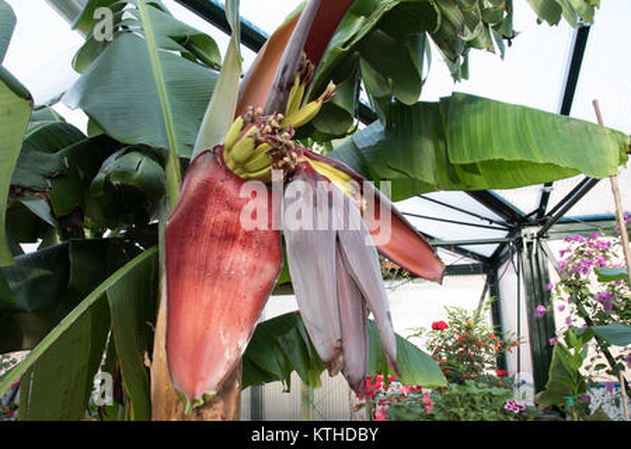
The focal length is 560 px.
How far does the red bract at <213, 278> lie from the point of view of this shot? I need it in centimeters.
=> about 61.5 cm
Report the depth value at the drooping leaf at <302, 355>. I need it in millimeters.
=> about 1174 mm
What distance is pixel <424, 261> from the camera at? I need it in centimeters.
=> about 75.9 cm
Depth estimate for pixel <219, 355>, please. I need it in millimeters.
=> about 575 mm
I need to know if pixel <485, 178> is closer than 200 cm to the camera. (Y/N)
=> Y
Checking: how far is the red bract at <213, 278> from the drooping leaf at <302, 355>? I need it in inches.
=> about 23.8 in
